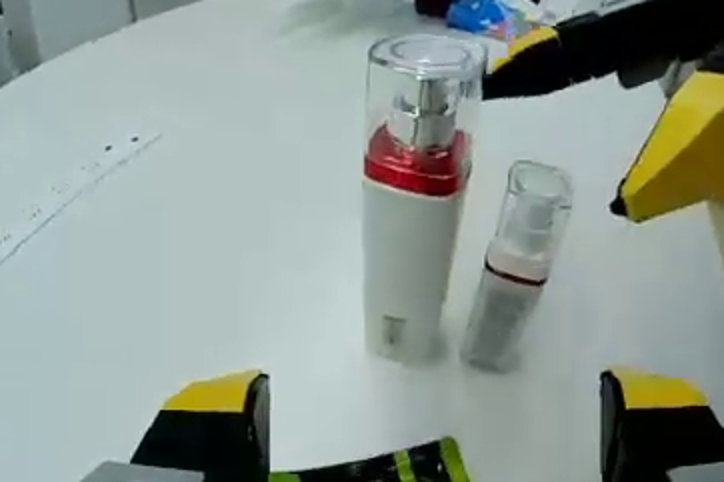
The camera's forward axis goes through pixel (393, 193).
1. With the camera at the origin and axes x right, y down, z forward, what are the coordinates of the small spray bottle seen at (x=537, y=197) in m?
[0.044, 0.000, 0.156]
